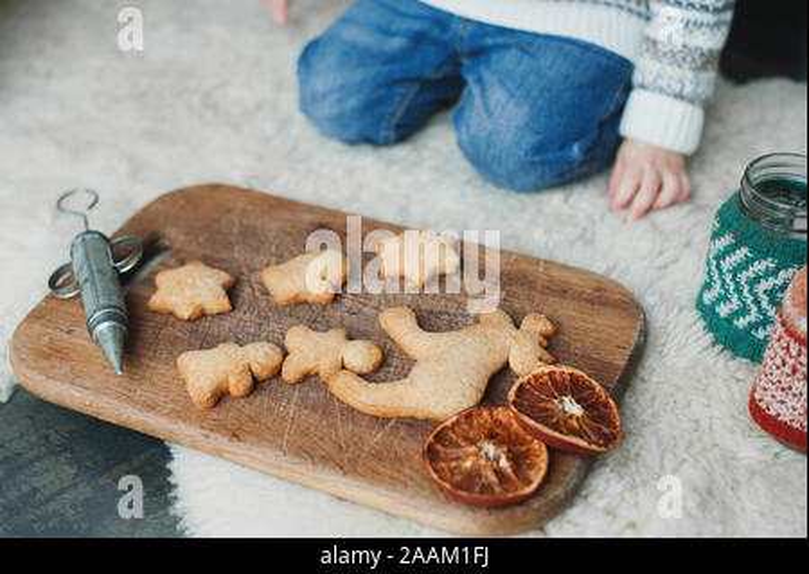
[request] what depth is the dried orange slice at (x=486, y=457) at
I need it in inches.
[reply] 25.0 inches
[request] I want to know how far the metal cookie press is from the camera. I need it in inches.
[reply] 28.3 inches
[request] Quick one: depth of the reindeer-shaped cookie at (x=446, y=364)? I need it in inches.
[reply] 26.8 inches
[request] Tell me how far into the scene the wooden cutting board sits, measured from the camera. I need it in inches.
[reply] 26.6 inches
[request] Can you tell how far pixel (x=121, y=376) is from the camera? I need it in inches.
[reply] 27.3 inches
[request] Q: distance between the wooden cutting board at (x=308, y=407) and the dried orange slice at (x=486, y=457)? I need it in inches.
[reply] 4.2 inches
